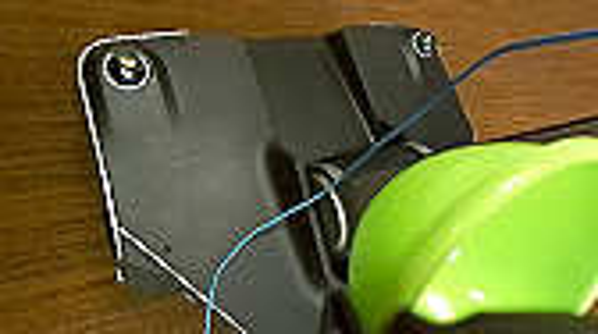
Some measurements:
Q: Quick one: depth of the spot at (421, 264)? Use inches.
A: 4.1 inches
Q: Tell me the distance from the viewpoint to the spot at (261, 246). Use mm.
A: 421 millimetres
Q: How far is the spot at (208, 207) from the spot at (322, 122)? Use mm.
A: 246 millimetres
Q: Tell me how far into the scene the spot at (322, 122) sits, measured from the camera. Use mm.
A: 555 millimetres
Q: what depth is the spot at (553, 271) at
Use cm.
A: 13.7 centimetres
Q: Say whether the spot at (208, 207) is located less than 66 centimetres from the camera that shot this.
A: Yes
